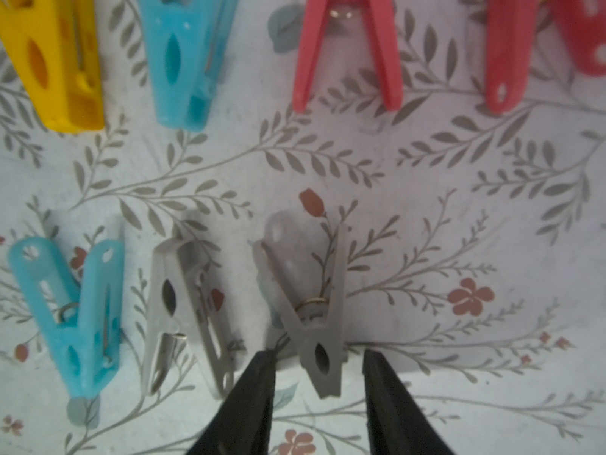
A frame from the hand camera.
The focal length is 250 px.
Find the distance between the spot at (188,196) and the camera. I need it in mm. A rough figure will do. 89 mm
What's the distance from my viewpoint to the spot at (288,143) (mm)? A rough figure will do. 81 mm
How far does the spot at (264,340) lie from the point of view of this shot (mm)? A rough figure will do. 99 mm
